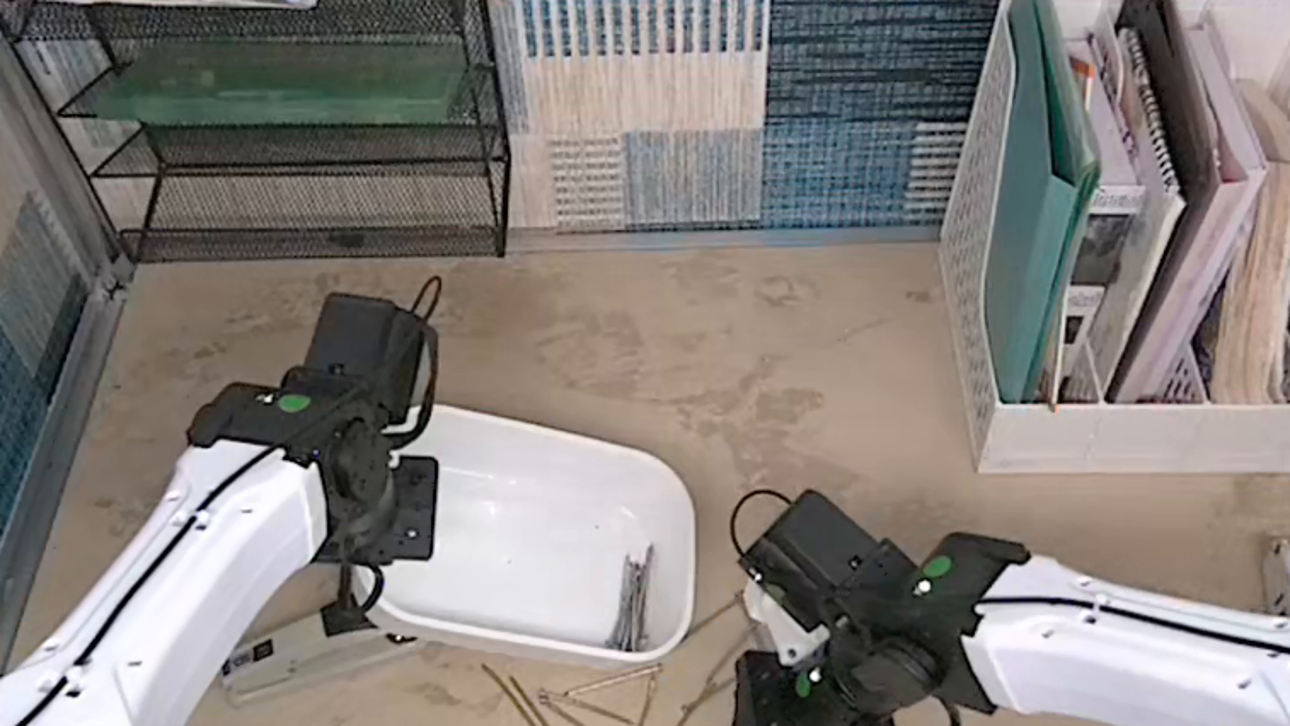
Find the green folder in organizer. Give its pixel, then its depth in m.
(1042, 184), 0.833 m
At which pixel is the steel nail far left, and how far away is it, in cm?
(488, 670), 95.0 cm
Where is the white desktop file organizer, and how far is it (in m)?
(1156, 210), 0.894 m
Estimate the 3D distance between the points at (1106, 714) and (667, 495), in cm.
44.8
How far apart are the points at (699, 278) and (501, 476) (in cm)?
32.2
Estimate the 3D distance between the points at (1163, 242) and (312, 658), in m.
0.666
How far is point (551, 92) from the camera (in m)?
1.142
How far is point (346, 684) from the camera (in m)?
0.947
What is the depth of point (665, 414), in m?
1.106
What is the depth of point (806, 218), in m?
1.264
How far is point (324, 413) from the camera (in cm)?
62.4
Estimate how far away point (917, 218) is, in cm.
126.5
